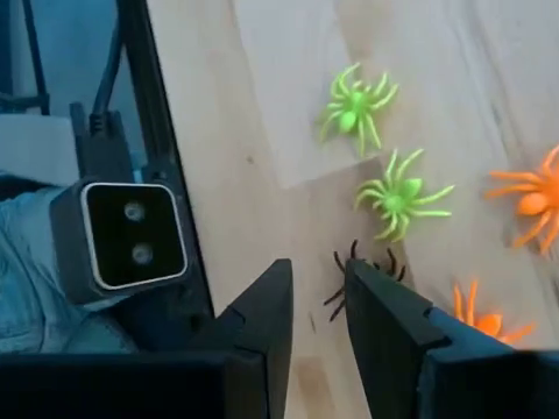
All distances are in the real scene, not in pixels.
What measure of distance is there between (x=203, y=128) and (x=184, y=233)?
0.164ft

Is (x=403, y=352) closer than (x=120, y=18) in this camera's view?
Yes

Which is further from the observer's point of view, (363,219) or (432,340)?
(363,219)

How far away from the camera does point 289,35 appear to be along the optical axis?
0.506 feet

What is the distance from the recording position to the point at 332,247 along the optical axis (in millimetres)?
146

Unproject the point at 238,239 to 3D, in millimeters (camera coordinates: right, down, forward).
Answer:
(-18, 13, 169)

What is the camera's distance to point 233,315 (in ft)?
0.229

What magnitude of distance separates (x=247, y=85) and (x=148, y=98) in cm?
6.2

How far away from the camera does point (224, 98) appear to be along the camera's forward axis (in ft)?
0.563

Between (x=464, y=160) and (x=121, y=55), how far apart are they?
0.592 feet

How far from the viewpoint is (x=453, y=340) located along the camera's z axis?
0.199 ft

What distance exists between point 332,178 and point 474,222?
0.170 feet

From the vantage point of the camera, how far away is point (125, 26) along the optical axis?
0.204 metres

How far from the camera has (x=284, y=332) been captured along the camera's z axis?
0.260 feet

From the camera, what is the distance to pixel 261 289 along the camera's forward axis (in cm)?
8.3

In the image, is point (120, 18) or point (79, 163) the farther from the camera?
point (120, 18)

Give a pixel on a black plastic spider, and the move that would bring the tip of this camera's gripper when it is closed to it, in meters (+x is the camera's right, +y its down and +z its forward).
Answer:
(353, 250), offset (0.015, -0.003, 0.031)

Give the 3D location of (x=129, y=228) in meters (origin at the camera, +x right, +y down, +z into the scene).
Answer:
(-0.062, 0.008, 0.156)
